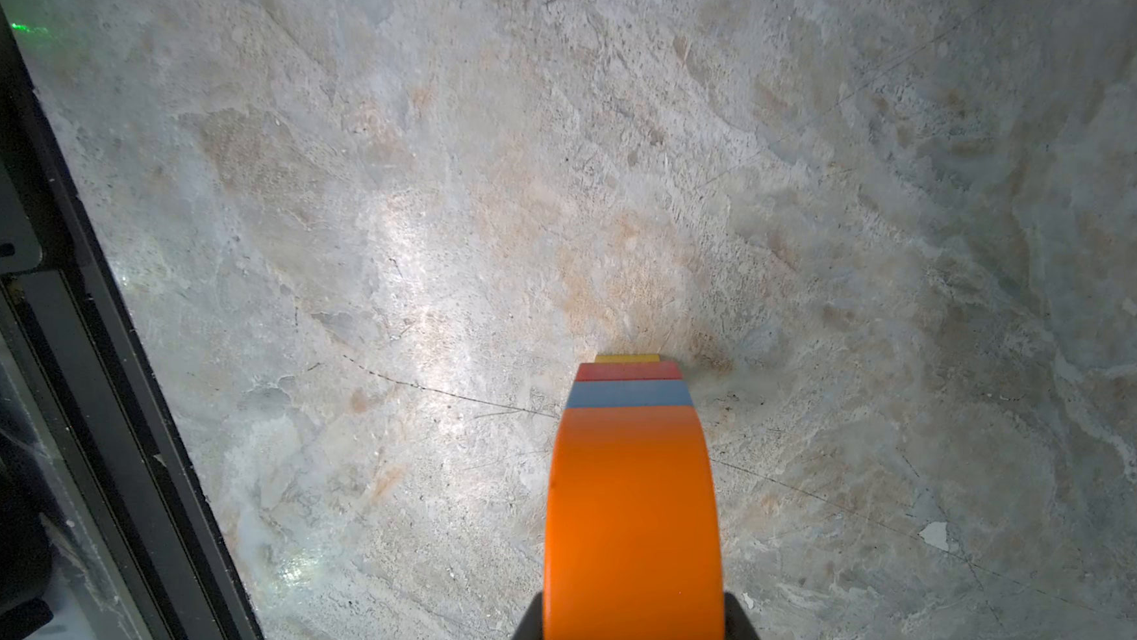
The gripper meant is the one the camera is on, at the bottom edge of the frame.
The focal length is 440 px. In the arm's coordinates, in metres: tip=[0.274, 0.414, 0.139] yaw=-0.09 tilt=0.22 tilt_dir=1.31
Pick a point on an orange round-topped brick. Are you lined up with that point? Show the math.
Orange round-topped brick: pixel (632, 540)
Spot straight below the gripper: (628, 621)
Error right in the picture ~ 0.000 m
Error up in the picture ~ 0.025 m
Picture right, in the arm's axes = (cos(yaw), sin(yaw)) = (cos(-0.09), sin(-0.09)) = (0.996, -0.090)
Picture up, in the arm's axes = (-sin(yaw), cos(yaw)) = (0.090, 0.996)
Move = error right * picture right + error up * picture up = 0.000 * (0.996, -0.090) + 0.025 * (0.090, 0.996) = (0.002, 0.025) m
New position = tip + move = (0.274, 0.414) + (0.002, 0.025) = (0.276, 0.439) m
Distance to move = sqrt(0.002**2 + 0.025**2) = 0.025 m
Lined up (within 0.02 m)? 0.025 >= 0.02, so no
